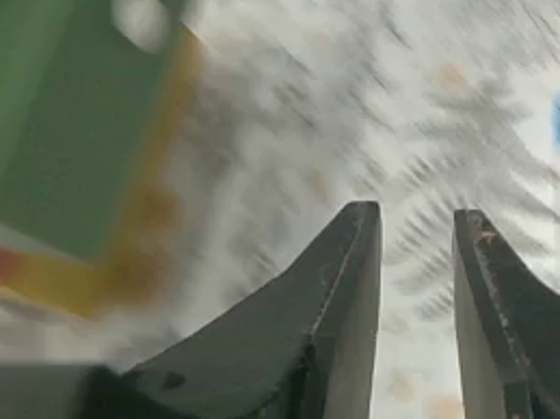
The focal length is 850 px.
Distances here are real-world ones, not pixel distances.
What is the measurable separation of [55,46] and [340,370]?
0.231m

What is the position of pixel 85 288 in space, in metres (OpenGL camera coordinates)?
(-0.108, -0.043, -0.511)

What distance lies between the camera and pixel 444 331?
421 millimetres

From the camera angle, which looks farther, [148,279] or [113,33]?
[148,279]

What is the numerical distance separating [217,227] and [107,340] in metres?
0.088

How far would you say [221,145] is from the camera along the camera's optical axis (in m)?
0.528

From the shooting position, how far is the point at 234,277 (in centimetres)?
48.9

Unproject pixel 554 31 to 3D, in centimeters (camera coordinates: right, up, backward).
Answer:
(15.3, 9.9, -45.2)

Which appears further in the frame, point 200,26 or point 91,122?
point 200,26

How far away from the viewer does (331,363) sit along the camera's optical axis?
96 millimetres

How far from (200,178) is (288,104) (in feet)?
0.227

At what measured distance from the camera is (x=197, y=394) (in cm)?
7.3

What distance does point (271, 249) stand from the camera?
1.589 ft

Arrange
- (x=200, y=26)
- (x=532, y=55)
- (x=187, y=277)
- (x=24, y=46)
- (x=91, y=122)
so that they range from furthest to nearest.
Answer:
(x=200, y=26) > (x=187, y=277) > (x=532, y=55) > (x=24, y=46) > (x=91, y=122)

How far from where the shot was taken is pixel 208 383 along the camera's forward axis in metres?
0.076

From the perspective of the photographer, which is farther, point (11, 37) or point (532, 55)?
point (532, 55)

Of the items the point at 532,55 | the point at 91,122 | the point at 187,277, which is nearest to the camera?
the point at 91,122

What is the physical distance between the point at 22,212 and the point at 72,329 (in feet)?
0.761

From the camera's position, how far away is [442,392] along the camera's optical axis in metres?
0.410

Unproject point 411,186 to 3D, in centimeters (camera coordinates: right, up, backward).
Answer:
(7.2, 1.2, -45.7)

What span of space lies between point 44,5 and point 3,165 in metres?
0.137

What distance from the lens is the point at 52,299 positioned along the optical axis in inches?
19.40

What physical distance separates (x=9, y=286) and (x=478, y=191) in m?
0.246
